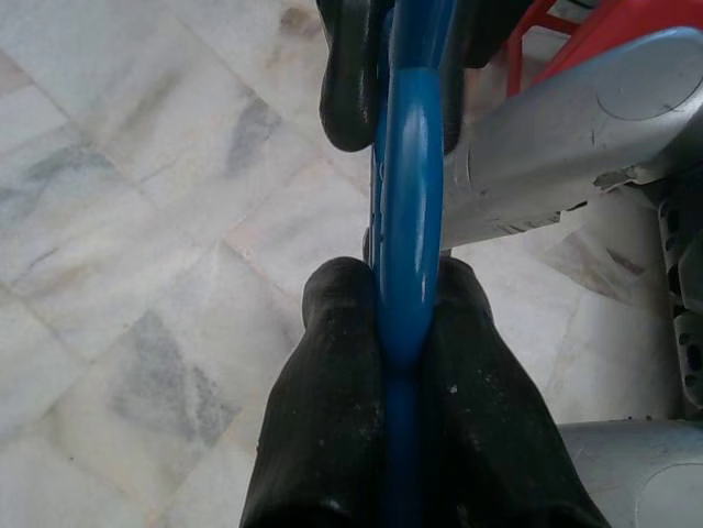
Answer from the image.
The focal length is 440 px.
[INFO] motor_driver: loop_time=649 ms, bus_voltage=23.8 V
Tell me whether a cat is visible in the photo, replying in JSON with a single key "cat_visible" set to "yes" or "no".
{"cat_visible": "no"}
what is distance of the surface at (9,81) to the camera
roughly 853 millimetres
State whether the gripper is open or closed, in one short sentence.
The gripper is closed on a blue object.
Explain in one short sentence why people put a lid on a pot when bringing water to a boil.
A lid traps heat and steam, so the water boils faster.
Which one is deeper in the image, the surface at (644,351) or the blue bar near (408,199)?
the surface at (644,351)
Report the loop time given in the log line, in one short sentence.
The loop time is 649 ms.
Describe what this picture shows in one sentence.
A gripper with dark fingers is on either side of a glossy blue curved object above a pale marble-like tiled floor, with silvery rounded parts and something red to the right.
